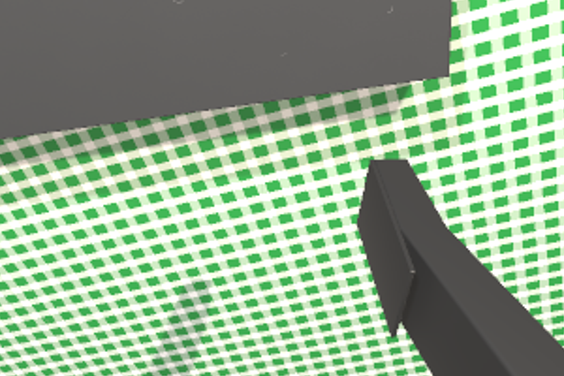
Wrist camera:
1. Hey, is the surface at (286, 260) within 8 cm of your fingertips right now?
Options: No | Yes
No
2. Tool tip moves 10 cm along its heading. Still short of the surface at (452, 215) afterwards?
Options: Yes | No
No
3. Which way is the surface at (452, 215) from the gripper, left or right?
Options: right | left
right
